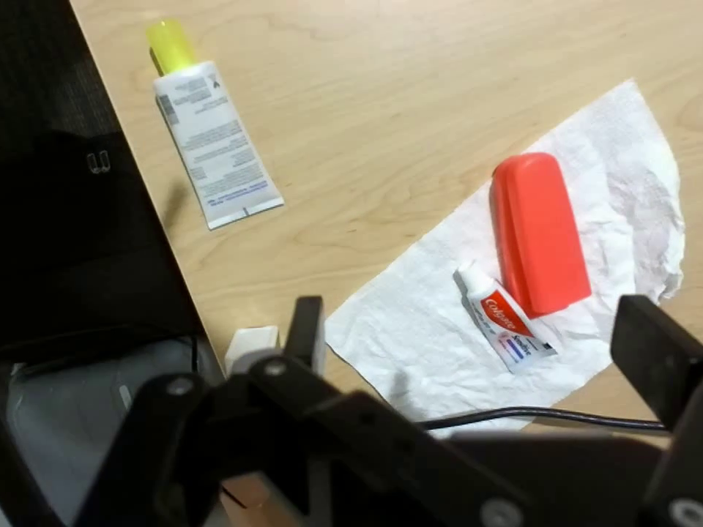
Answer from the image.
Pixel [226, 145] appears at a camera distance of 34.2 centimetres.
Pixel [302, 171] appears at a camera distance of 36.7 centimetres.
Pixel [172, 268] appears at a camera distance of 90.8 centimetres.
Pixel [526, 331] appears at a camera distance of 39.0 centimetres.
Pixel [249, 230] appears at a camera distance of 37.4 centimetres.
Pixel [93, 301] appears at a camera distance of 91.6 centimetres.
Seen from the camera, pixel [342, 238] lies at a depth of 38.0 centimetres.
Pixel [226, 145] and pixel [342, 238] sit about 10.0 centimetres from each other.
